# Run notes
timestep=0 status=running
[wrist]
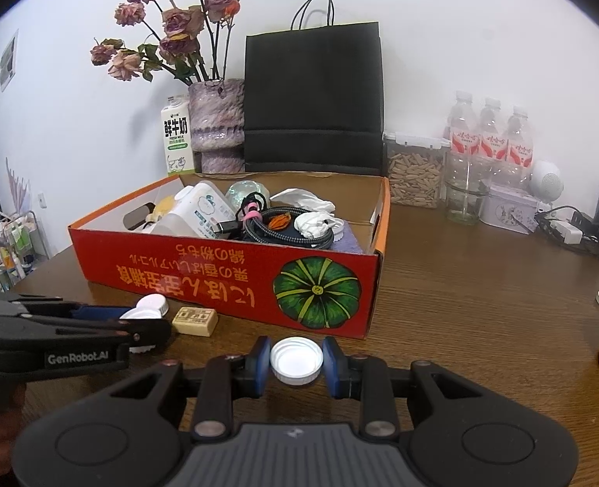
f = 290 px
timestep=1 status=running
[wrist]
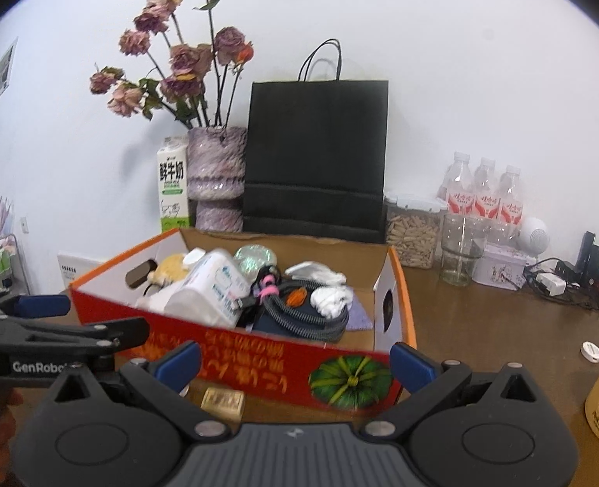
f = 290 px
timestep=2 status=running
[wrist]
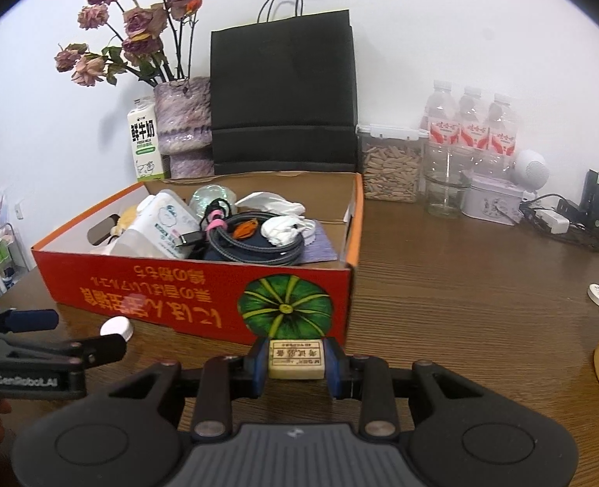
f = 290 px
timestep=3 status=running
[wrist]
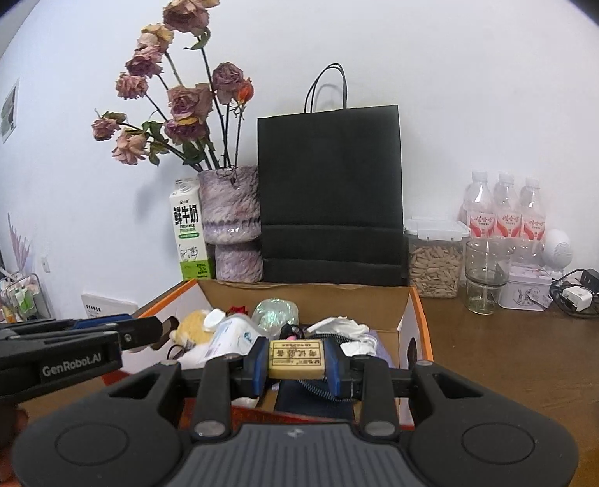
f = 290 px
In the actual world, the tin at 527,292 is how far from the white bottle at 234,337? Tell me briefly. Close to 47.9 cm.
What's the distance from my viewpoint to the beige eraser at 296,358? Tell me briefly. It's 11.5 cm away.
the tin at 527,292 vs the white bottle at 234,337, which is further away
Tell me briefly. The tin lies farther out.
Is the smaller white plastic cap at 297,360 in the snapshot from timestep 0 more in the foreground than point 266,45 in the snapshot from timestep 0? yes
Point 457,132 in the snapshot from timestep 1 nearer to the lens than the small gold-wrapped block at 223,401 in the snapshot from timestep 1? no
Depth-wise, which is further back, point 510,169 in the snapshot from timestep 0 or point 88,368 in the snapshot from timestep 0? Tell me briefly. Probably point 510,169 in the snapshot from timestep 0.
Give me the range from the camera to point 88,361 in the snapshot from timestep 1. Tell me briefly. 9.1 cm, roughly.
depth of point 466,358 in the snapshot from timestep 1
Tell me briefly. Depth: 26.1 cm.
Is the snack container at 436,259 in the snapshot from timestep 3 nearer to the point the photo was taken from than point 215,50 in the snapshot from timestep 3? yes
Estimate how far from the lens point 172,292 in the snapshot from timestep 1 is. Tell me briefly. Close to 28.5 cm.
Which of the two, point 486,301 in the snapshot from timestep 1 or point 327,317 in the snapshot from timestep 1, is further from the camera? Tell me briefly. I'd go with point 486,301 in the snapshot from timestep 1.
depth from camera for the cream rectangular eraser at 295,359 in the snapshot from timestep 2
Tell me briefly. About 11.5 cm.
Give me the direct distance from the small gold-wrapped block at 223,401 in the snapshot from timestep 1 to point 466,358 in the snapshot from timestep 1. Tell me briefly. Somewhere around 25.3 cm.
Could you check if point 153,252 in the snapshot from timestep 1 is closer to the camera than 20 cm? no
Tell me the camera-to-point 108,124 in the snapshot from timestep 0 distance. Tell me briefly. Somewhere near 76.4 cm.
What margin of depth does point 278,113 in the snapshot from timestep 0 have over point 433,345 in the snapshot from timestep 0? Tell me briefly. Point 278,113 in the snapshot from timestep 0 is farther by 30.2 cm.
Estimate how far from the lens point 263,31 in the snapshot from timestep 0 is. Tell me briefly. The depth is 52.0 cm.
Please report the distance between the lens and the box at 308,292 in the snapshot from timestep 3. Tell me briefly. 39.5 cm or so.
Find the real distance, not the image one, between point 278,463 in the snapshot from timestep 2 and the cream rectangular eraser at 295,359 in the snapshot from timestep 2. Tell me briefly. roughly 7.4 cm
